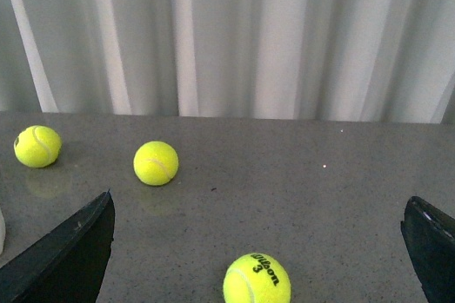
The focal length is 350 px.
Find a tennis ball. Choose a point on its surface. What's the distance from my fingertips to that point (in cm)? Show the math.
Where the fingertips would meet: pixel (252, 204), depth ≈ 10.0 cm
Tennis ball: pixel (256, 286), depth ≈ 31.7 cm
Forward = object depth − fingertip depth = 31.7 − 10.0 = 21.7 cm
Right of the fingertips ≈ 2.1 cm
Down from the fingertips ≈ 12.5 cm
Distance = √(forward² + right² + down²) = √(21.7² + 2.1² + 12.5²) = 25.1 cm
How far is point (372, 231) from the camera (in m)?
0.464
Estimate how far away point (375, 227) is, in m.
0.471
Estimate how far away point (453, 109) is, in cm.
75.2
